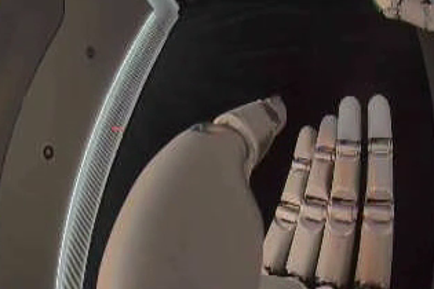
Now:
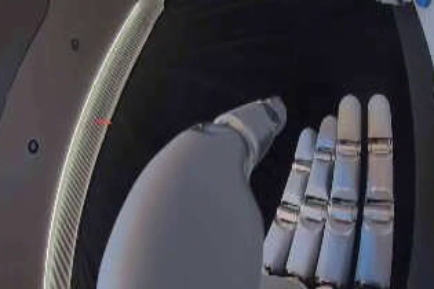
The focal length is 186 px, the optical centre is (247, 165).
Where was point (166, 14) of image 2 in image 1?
[180, 23]
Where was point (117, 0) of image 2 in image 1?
[132, 9]
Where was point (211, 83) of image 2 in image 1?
[227, 94]
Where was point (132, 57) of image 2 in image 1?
[148, 65]
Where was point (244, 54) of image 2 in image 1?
[260, 65]
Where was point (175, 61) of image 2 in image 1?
[191, 70]
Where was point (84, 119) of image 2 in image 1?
[99, 125]
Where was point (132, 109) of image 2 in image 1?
[148, 117]
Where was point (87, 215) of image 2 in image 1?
[101, 220]
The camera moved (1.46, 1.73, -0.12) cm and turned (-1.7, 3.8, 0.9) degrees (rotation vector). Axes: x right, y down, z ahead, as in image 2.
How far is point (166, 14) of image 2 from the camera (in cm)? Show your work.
In image 1: (180, 23)
Lens distortion: too large to triangulate
Depth by eye ~ 126.4 cm
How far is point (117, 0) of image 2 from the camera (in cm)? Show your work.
In image 1: (132, 9)
Lens distortion: too large to triangulate
Depth by eye ~ 98.0 cm
